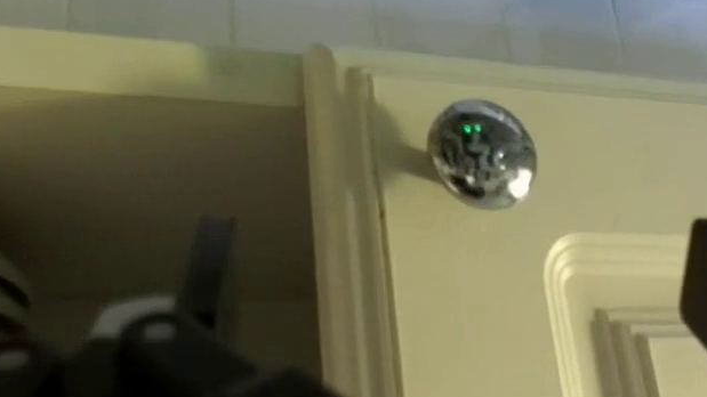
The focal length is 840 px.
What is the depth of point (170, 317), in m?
0.116
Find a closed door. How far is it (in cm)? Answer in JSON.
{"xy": [473, 355], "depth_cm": 21.0}
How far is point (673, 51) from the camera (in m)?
0.709
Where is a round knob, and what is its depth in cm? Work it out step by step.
Pixel: (482, 154)
Endpoints: (428, 154), (536, 154)
Apparent size = 536 - 428 = 108 px
Actual size: about 2.9 cm
Depth = focal length * actual size / apparent size = 840 * 2.9 / 108 = 22.6 cm
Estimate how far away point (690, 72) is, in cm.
70.5
